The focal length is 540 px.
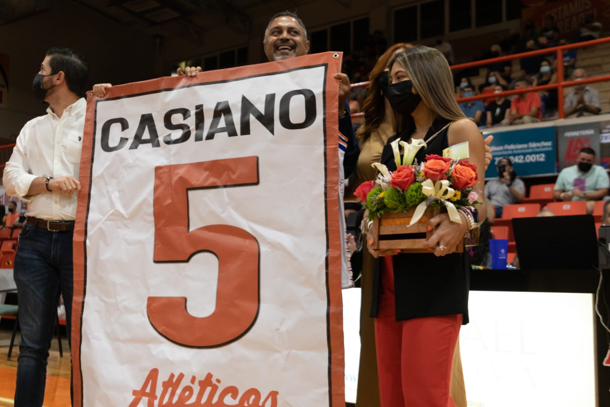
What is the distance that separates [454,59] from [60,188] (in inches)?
409

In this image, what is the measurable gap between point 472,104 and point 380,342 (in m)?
6.47

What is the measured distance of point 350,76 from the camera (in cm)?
1169

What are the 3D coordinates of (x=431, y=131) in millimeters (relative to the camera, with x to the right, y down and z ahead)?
(380, -216, 1640)

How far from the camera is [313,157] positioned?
1737 millimetres

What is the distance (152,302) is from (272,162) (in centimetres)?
66

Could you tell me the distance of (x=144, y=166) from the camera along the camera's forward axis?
2021mm

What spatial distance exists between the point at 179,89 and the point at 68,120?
1.83 ft

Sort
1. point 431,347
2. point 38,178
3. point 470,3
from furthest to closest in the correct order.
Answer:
point 470,3 → point 38,178 → point 431,347

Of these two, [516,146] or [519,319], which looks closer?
[519,319]

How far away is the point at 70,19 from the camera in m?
13.4

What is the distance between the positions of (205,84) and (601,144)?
5.36 metres

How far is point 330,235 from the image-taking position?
1.67m

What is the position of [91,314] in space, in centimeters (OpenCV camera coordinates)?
(-78, 40, 199)

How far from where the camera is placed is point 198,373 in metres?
1.78

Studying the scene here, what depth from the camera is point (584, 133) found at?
6.00 metres

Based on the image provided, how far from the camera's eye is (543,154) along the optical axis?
634cm

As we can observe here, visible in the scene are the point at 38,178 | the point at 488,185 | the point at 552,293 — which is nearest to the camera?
the point at 38,178

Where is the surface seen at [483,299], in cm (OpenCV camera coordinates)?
(88, 47, 268)

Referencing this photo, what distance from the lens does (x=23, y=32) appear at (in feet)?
41.5

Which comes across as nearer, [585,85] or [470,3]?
[585,85]

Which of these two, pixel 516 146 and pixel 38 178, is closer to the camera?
pixel 38 178

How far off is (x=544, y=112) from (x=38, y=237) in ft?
21.0
